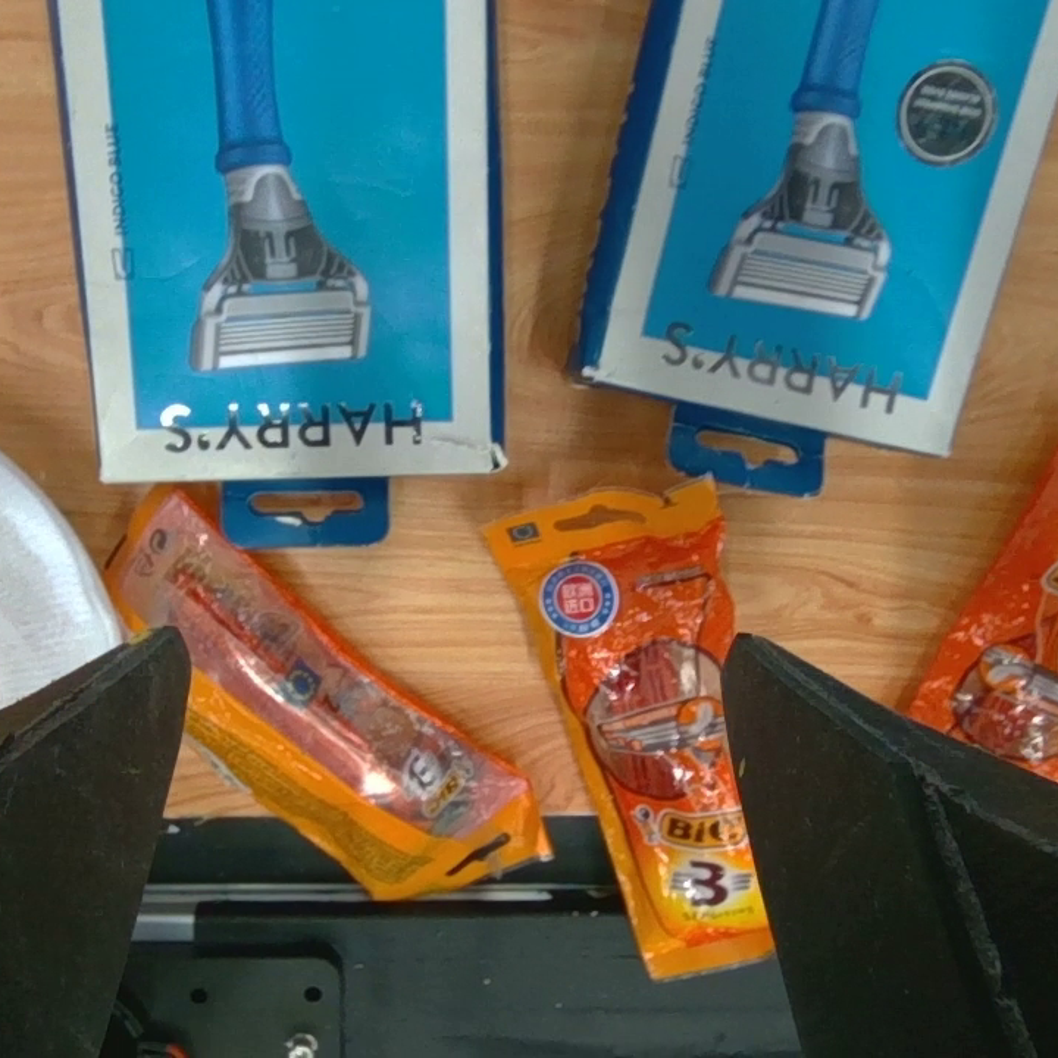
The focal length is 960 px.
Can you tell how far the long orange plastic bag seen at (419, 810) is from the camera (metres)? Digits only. 0.314
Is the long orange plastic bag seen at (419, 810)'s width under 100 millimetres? yes
